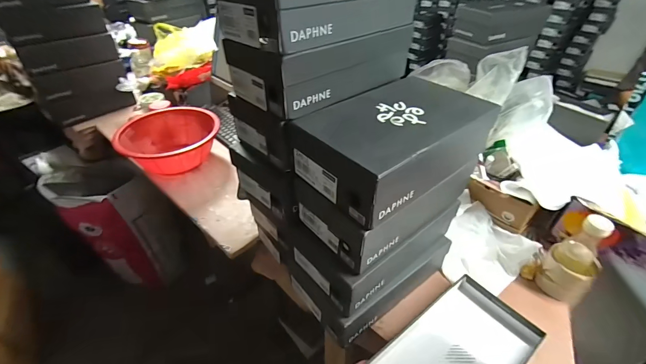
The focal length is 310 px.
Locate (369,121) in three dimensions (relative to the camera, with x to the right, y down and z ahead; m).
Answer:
(0.069, -0.090, 0.458)

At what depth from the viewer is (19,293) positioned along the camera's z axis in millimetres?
1133

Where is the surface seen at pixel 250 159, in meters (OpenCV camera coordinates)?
(-0.133, -0.040, 0.563)

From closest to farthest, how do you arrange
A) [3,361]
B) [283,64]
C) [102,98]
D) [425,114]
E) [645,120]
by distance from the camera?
[283,64]
[425,114]
[645,120]
[3,361]
[102,98]

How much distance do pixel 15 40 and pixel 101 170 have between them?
51.5 cm

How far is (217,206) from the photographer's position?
2.781ft

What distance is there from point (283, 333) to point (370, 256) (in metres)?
0.915

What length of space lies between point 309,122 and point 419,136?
0.156m

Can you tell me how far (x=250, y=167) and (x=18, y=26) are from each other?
44.51 inches

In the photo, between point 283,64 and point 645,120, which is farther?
point 645,120

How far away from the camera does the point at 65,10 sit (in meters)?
1.106

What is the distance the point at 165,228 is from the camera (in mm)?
1349

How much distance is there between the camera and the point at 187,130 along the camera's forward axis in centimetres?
110.6

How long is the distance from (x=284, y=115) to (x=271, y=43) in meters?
0.100

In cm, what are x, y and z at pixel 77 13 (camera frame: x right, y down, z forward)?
(-90.4, -61.9, 113.7)

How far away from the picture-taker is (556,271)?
24.32 inches

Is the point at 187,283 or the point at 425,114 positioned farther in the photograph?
the point at 187,283

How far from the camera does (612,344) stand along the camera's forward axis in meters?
0.394

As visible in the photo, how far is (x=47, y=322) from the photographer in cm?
120.5

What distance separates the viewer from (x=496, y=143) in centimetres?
80.0

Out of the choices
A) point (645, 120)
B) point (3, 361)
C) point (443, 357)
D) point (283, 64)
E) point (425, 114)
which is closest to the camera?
point (283, 64)

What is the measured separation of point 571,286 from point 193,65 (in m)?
1.392

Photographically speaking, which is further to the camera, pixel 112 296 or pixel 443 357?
pixel 112 296
